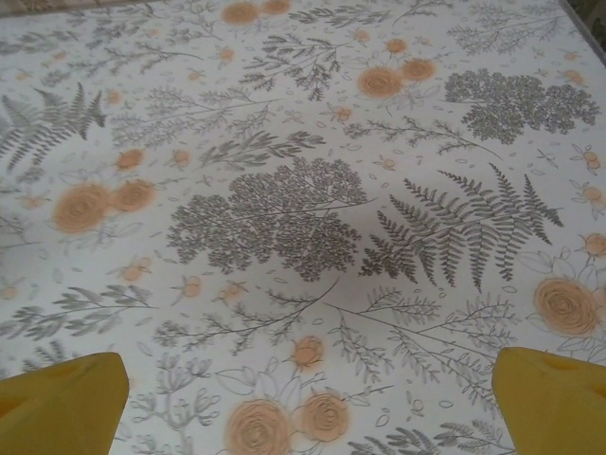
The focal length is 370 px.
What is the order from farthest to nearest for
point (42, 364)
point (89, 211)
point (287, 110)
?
point (287, 110) > point (89, 211) > point (42, 364)

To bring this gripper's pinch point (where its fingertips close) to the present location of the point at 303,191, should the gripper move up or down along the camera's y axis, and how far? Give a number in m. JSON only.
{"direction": "up", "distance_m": 0.064}

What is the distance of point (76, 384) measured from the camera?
0.075m

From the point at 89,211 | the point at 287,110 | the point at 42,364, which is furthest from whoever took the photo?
the point at 287,110

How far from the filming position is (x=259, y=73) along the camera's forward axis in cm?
35.9

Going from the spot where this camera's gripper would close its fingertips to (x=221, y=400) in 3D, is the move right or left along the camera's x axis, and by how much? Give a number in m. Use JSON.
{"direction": "left", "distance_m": 0.054}

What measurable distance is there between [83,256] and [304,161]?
186 mm

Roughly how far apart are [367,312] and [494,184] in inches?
5.80

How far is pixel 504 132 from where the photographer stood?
31.5 centimetres

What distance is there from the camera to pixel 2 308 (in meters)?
0.260

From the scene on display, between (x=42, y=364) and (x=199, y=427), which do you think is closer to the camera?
(x=199, y=427)

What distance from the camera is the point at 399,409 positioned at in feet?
0.728

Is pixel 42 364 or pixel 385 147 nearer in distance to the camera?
pixel 42 364

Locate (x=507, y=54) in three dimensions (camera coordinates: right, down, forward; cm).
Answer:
(19.7, -16.9, 35.8)

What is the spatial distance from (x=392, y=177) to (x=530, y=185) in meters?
0.109

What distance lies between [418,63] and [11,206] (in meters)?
0.383

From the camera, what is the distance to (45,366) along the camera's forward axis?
241 mm

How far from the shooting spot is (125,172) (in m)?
0.311

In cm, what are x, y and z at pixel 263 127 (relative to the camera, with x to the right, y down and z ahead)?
(-3.7, -8.8, 32.8)

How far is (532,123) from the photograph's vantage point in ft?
1.044

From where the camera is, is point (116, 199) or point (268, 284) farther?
point (116, 199)

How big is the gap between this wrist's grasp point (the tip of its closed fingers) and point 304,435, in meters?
0.152

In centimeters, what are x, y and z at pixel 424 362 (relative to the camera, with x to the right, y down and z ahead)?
(7.5, 8.6, 23.3)

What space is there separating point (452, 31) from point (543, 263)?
0.256 m

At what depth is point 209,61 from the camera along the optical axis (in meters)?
0.371

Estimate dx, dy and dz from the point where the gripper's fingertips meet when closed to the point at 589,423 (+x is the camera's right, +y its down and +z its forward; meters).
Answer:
(0.049, -0.001, -0.029)

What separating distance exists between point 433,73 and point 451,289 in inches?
8.40
